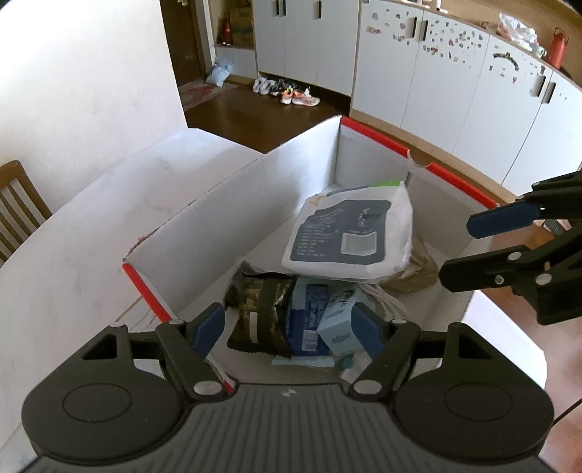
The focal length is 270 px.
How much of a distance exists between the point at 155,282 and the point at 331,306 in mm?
151

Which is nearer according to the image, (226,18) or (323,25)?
(323,25)

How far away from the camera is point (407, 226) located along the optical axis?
7.83 inches

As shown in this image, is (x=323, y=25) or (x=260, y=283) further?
(x=323, y=25)

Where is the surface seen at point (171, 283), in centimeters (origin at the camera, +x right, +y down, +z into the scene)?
(-10.5, 3.8, 22.8)

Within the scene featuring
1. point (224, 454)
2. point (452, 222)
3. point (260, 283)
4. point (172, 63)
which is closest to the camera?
point (224, 454)

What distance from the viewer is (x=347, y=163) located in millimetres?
325

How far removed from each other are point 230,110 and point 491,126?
6.317 ft

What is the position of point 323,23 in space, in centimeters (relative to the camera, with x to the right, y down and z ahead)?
(24.8, -152.1, 143.3)

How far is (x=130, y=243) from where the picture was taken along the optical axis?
320 mm

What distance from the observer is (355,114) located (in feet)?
5.944

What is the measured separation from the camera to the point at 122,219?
346 mm

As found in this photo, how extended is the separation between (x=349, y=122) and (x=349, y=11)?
170.4 centimetres

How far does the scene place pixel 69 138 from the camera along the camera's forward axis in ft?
2.383

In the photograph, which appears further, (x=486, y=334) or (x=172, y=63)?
(x=172, y=63)

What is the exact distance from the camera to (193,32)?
6.812ft

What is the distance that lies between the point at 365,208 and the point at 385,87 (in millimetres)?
1729

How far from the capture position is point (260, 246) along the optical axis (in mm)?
307

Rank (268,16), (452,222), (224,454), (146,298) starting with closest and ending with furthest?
1. (224,454)
2. (146,298)
3. (452,222)
4. (268,16)

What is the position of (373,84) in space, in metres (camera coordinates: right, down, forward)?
(0.577, -1.065, 1.559)

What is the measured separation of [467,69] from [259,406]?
1751mm

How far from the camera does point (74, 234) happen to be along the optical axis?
33.0 centimetres

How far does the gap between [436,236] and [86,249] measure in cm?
47.0
